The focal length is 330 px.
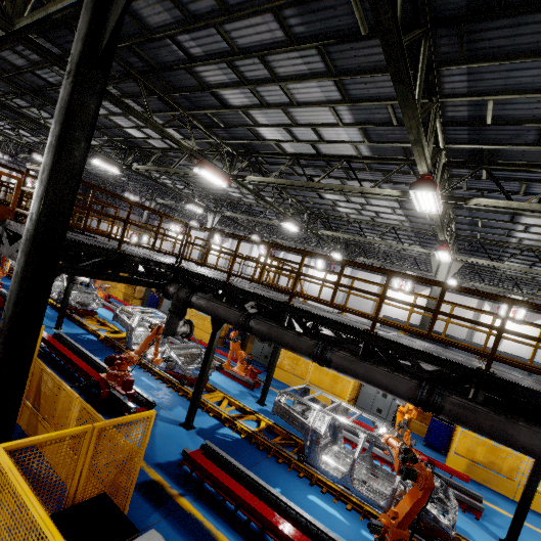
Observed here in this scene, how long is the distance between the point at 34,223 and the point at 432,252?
16100 millimetres

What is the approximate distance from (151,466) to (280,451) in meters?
3.52

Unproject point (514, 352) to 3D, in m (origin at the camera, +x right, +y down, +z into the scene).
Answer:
(18.88, 6.48, 26.10)

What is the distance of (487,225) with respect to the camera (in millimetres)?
13688

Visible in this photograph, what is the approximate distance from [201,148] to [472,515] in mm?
15877

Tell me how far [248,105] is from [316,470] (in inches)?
399

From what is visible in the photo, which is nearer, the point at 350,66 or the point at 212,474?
the point at 212,474

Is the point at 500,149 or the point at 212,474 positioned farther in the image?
the point at 500,149

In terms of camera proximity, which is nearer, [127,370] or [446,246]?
[127,370]

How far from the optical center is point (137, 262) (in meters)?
8.62

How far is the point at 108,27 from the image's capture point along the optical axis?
15.9 feet

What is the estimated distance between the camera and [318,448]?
7.92m

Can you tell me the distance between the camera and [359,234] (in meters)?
22.1

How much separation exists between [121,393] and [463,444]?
1185cm

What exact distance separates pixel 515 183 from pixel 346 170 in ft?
16.2

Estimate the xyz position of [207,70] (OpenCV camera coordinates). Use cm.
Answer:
(-163, -498, 851)

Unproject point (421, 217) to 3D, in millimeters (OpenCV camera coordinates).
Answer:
(6603, -2263, 15007)

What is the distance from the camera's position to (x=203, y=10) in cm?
659

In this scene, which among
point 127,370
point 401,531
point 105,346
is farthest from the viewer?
point 105,346

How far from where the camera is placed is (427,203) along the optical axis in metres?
8.82

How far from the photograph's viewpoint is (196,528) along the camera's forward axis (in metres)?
5.48

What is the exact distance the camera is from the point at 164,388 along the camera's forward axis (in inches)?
424

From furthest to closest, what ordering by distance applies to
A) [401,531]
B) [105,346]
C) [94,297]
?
1. [94,297]
2. [105,346]
3. [401,531]
